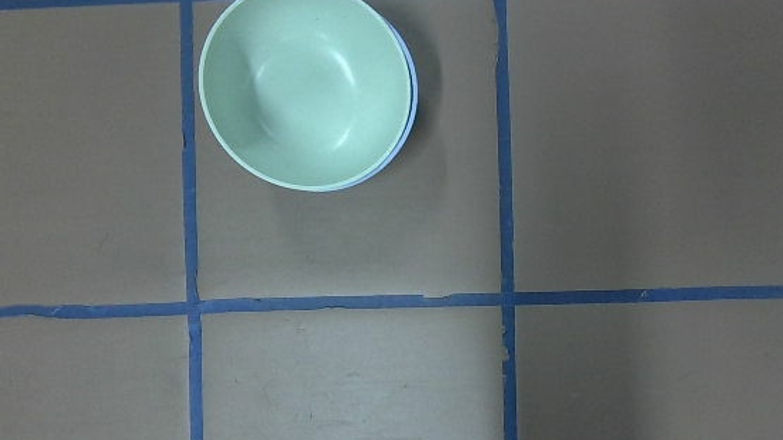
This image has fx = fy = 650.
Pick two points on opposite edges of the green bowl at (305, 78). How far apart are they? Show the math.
Actual size ~ 14.2 cm
Edges: (199, 86), (411, 86)
Apparent size = 411 - 199 = 212 px
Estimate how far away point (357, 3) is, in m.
0.441
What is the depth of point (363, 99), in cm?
49.2
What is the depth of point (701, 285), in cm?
49.2
